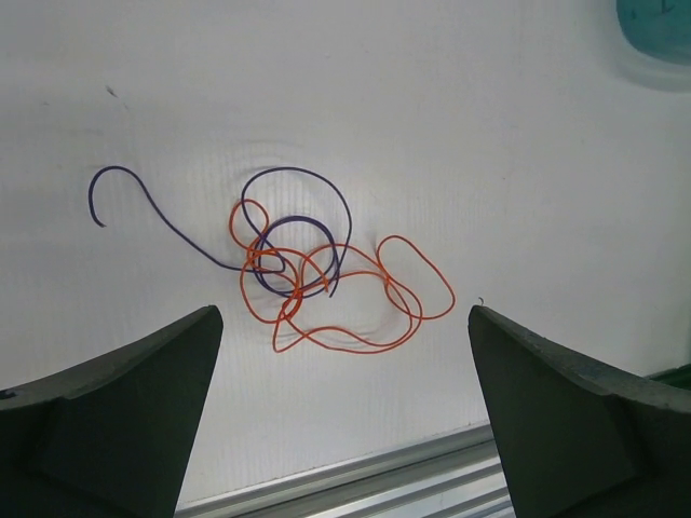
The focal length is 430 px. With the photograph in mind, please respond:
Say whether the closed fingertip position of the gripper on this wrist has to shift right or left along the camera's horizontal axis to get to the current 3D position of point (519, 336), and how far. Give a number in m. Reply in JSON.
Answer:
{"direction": "right", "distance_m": 0.050}

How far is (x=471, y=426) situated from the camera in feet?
1.258

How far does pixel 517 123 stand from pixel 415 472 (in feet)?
1.034

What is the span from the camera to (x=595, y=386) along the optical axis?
74mm

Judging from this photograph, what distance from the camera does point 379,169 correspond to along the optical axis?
11.88 inches

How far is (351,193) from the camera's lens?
297mm

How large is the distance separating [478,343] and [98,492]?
0.109 metres

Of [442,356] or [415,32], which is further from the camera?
[442,356]

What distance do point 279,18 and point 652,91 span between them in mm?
372

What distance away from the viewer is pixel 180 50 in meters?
0.242

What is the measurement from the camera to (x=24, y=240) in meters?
0.231

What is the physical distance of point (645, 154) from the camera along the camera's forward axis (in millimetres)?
401

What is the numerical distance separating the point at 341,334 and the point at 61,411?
254mm

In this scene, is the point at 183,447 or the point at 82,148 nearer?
the point at 183,447

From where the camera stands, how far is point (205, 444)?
0.292 m

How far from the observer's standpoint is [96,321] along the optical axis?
0.827ft

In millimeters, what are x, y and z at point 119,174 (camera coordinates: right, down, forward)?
(-126, -58, 242)

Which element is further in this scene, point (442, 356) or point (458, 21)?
point (442, 356)

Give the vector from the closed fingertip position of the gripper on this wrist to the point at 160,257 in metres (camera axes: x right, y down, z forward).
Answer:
(-0.107, -0.026, 0.109)

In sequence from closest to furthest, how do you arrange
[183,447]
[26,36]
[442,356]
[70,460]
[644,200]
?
[70,460] < [183,447] < [26,36] < [442,356] < [644,200]

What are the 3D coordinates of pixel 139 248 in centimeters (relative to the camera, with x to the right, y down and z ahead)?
(-11.9, -1.4, 25.3)

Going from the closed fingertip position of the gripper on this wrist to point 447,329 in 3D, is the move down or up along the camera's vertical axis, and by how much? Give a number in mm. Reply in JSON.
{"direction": "down", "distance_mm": 32}

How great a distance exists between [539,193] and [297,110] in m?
0.227

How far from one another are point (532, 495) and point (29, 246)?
0.266m

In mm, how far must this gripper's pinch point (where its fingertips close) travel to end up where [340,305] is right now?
161

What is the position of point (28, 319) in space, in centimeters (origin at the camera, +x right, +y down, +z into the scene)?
(-17.6, 2.7, 23.9)

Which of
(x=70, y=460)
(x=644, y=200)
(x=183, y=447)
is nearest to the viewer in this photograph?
(x=70, y=460)
